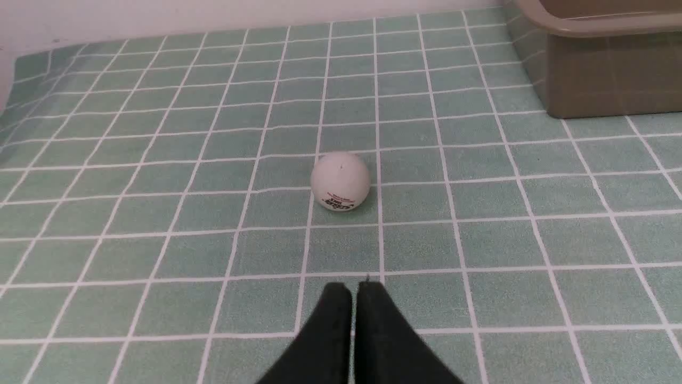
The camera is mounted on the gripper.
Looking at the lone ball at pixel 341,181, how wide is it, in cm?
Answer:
4.0 centimeters
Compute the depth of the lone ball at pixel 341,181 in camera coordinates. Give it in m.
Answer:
0.309 meters
